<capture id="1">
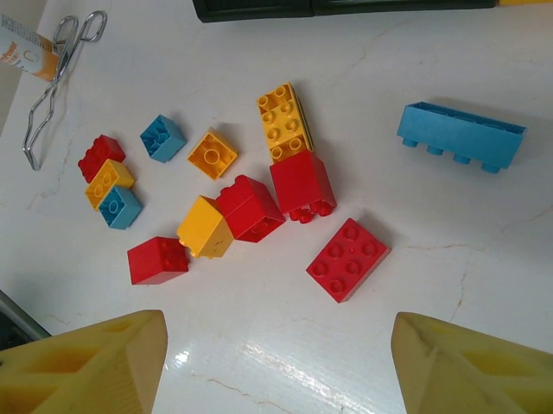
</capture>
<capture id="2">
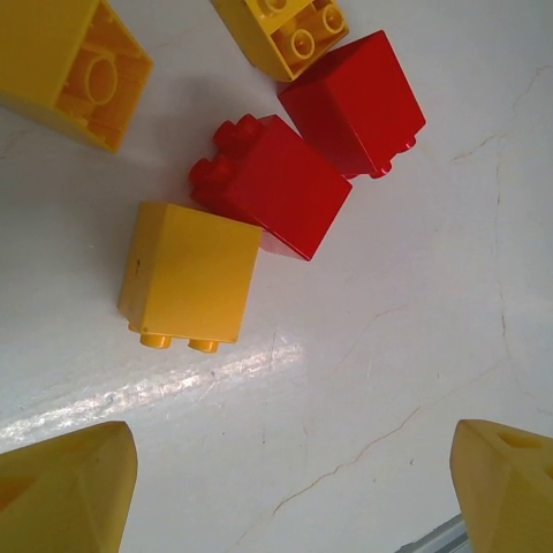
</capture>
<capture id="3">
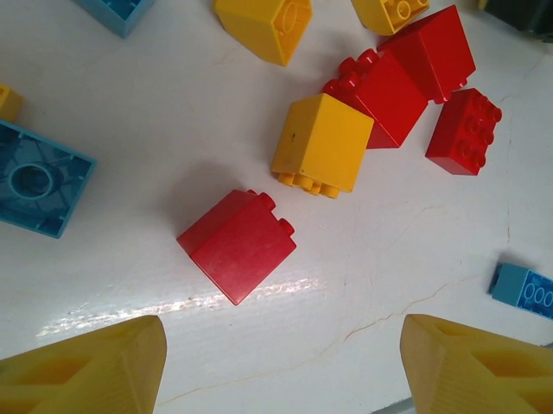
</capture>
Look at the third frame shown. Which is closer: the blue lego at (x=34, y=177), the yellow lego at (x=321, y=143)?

the blue lego

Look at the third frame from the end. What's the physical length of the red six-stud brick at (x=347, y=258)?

47 mm

